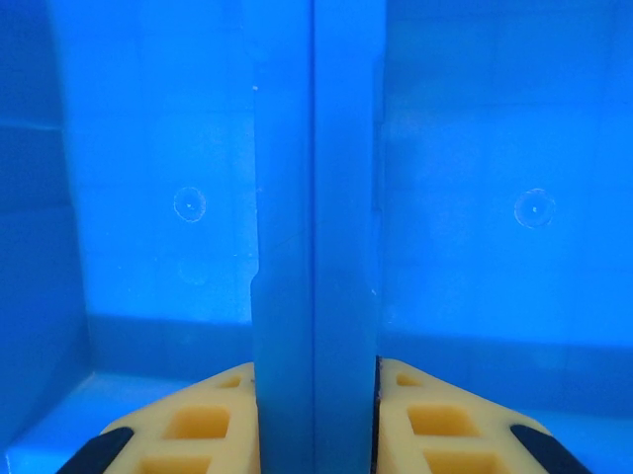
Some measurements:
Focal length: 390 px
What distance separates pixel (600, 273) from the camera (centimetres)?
Estimated at 16.1 centimetres.
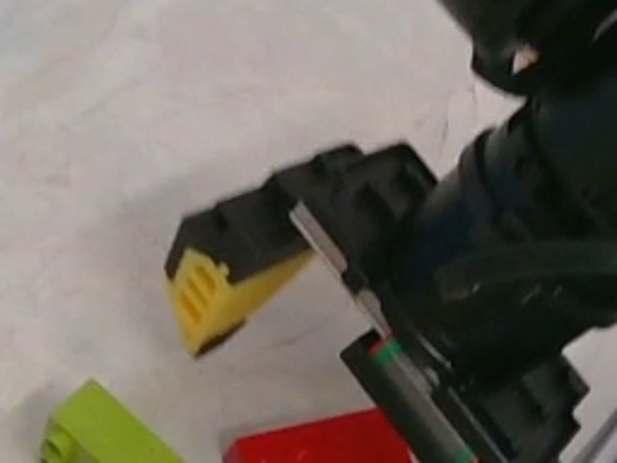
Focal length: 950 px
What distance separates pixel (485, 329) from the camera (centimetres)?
Estimated at 23.5 centimetres.
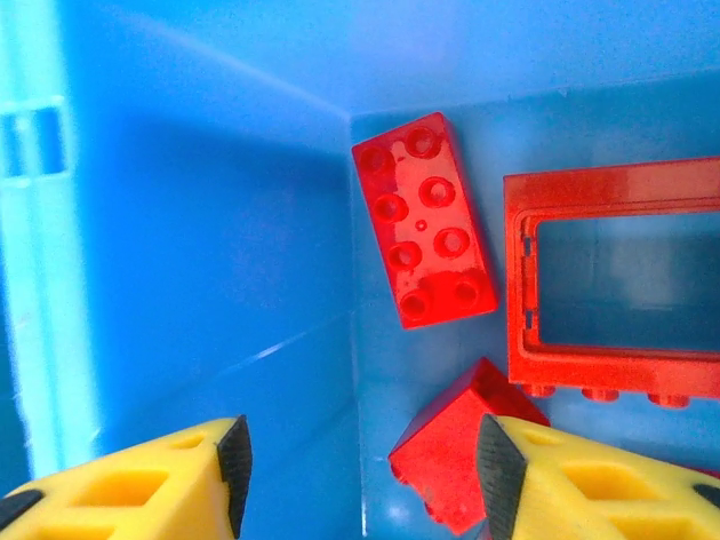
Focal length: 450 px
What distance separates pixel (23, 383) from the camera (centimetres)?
Estimated at 8.6 centimetres.
